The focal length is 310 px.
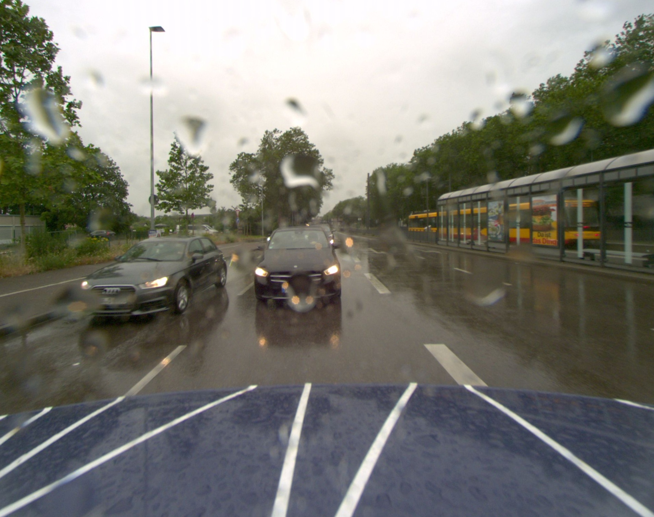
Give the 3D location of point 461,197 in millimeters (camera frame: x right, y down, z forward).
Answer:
(7161, -3350, 16973)

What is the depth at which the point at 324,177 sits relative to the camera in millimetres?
53528

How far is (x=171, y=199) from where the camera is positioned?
66.5ft

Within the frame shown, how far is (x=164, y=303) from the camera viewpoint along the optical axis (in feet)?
17.0

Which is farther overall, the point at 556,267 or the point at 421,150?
the point at 421,150

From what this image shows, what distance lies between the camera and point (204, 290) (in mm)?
6867

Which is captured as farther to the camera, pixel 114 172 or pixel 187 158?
pixel 114 172

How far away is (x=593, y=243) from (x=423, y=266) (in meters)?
12.8

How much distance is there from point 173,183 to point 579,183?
72.7 ft

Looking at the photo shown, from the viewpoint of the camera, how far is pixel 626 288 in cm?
789

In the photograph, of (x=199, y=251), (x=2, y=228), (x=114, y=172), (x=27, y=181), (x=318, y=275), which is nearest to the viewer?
(x=318, y=275)

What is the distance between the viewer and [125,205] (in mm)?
50086

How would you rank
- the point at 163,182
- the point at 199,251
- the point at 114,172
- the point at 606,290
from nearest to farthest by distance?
the point at 199,251 < the point at 606,290 < the point at 163,182 < the point at 114,172

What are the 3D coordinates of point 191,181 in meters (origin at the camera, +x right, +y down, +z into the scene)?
(-9.43, -5.30, 20.47)

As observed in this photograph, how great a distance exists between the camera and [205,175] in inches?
873

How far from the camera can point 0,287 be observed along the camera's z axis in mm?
7751

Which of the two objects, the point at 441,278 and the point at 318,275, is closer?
the point at 318,275

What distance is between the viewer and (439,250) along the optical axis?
18286 mm

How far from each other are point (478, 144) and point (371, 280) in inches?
1654

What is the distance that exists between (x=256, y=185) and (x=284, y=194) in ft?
15.9

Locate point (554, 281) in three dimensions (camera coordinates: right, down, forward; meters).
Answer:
(7.61, 0.70, 11.11)

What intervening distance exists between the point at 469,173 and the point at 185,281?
168ft

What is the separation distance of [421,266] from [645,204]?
67.4m
